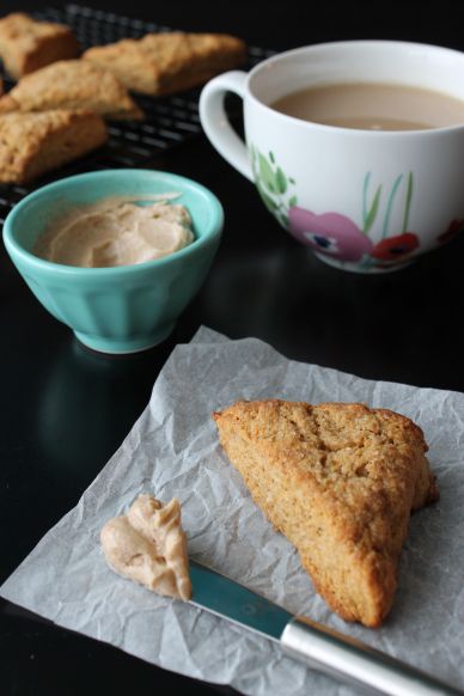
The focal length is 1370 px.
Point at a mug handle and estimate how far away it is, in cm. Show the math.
Position in the image: (221, 121)
Edges: (218, 75), (250, 181)
Size in pixels = √((250 − 218)² + (181 − 75)²) = 111 px
Real size ≈ 5.0 cm
Depth = focal length × real size / size in pixels = 1370 × 5.0 / 111 = 61.7 cm
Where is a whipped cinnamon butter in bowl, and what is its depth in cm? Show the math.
Position in the image: (116, 232)
Edges: (36, 244), (190, 223)
Size in pixels = √((190 − 36)² + (244 − 223)²) = 155 px
Real size ≈ 6.4 cm
Depth = focal length × real size / size in pixels = 1370 × 6.4 / 155 = 56.6 cm
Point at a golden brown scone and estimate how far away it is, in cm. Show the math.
Position in the image: (335, 489)
Edges: (270, 401), (395, 587)
Size in pixels = √((395 − 270)² + (587 − 401)²) = 224 px
Real size ≈ 7.6 cm
Depth = focal length × real size / size in pixels = 1370 × 7.6 / 224 = 46.5 cm
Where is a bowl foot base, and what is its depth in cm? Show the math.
Position in the image: (124, 342)
Edges: (83, 345), (169, 335)
Size in pixels = √((169 − 83)² + (345 − 335)²) = 87 px
Real size ≈ 3.6 cm
Depth = focal length × real size / size in pixels = 1370 × 3.6 / 87 = 56.7 cm
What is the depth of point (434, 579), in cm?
45.6
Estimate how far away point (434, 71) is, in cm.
59.8
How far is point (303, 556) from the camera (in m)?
0.460
